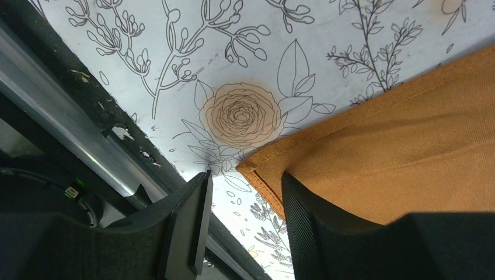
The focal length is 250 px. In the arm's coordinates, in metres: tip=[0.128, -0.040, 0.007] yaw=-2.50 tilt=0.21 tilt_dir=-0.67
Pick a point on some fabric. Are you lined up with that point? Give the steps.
Fabric: pixel (396, 158)
Spot straight below the gripper: (245, 174)
Error right in the image ≈ 0.083 m
Error up in the image ≈ 0.017 m
Image right, in the arm's axes = (cos(yaw), sin(yaw)) = (cos(-2.50), sin(-2.50)) = (-0.801, -0.598)
Image up, in the arm's axes = (-sin(yaw), cos(yaw)) = (0.598, -0.801)
Move = error right · image right + error up · image up = 0.083 · (-0.801, -0.598) + 0.017 · (0.598, -0.801) = (-0.056, -0.063) m
Goal = tip + move = (0.128, -0.040) + (-0.056, -0.063) = (0.072, -0.103) m
Distance to move = √((-0.056)² + (-0.063)²) = 0.084 m
Lined up (within 0.02 m)? 0.084 ≥ 0.02, so no
